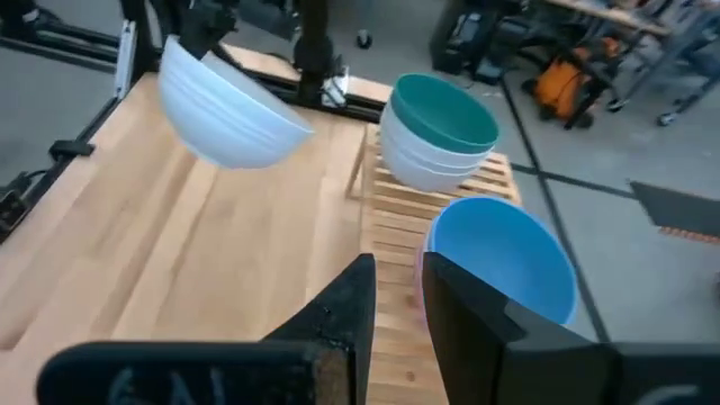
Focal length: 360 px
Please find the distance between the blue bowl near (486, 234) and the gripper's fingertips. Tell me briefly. About 12.6 in straight-line.
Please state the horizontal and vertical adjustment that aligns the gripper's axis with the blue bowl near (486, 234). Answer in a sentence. Shift 5.0 in right and 4.6 in down.
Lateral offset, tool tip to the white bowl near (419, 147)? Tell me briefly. Estimate: 2.2 in right.
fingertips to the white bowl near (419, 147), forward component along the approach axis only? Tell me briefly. Roughly 12.9 in ahead of the tips.
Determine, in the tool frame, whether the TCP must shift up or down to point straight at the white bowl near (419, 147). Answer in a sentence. Shift down.
